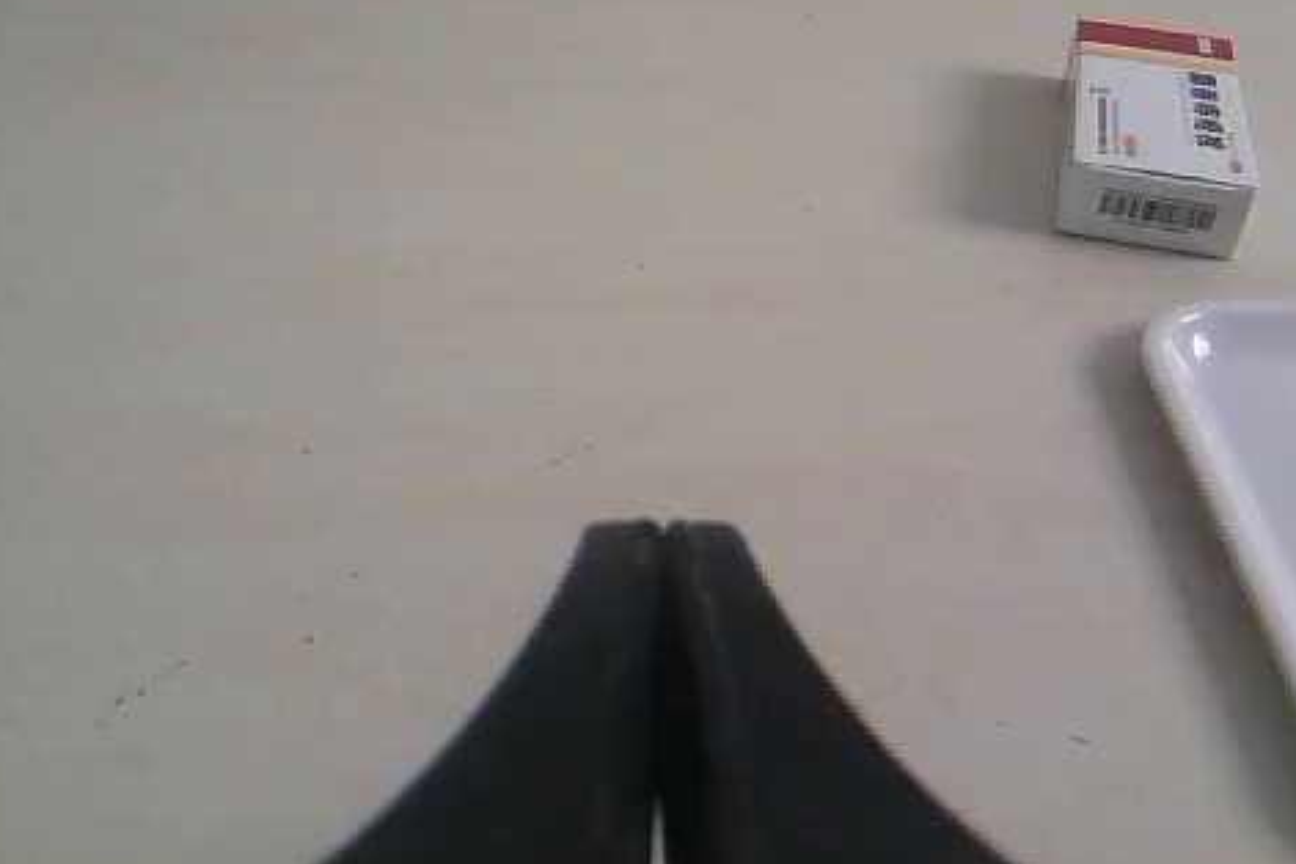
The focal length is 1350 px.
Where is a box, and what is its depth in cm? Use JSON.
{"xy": [1154, 136], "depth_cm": 47.0}
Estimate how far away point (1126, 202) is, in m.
0.46
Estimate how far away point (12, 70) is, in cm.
57.0
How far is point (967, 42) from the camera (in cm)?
60.1
